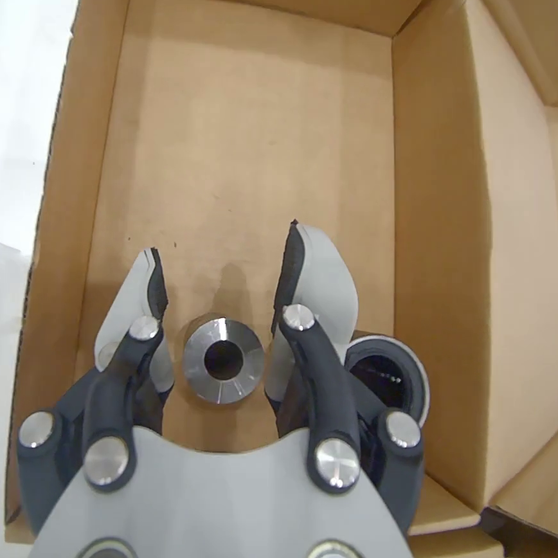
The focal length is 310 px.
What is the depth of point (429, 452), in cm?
16.8
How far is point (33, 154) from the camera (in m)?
0.191
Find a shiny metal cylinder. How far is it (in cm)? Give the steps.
Position in the image: (222, 365)
Edge pixels: (223, 317), (223, 404)
Apparent span = 404 - 317 = 87 px
Physical span ~ 3.9 cm
Distance = focal length * physical span / apparent span = 310 * 3.9 / 87 = 13.9 cm
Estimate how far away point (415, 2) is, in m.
0.208
